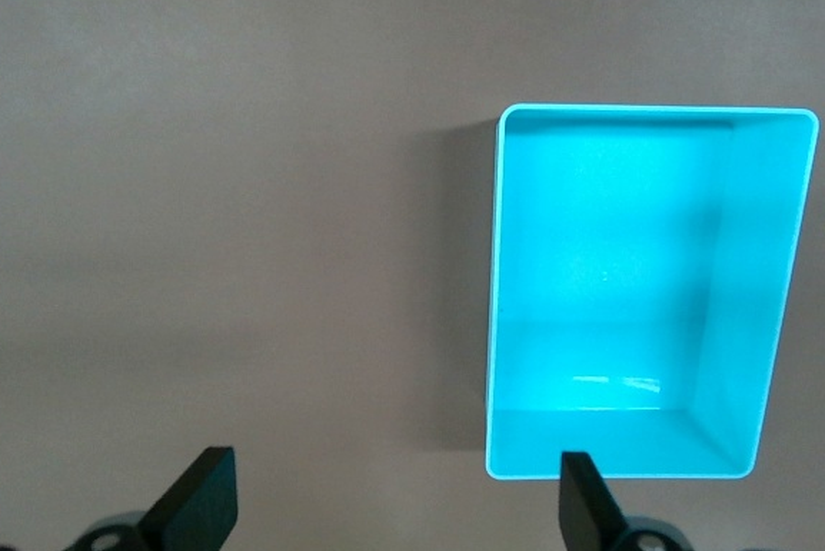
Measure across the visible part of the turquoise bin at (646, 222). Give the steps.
Actual span ≈ 25.0 cm
Edge pixels: (492, 287), (785, 299)
Span in the image = √((785 − 492)² + (299 − 287)²) = 293 px
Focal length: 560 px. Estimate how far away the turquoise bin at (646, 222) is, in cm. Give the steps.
Distance = focal length × actual span / span in the image = 560 × 25.0 / 293 = 47.8 cm
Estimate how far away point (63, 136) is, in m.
0.500
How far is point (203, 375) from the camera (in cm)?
56.6
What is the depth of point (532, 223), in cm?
52.7
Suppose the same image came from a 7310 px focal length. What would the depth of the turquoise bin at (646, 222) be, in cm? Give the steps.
Distance = focal length × actual span / span in the image = 7310 × 25.0 / 293 = 623.7 cm
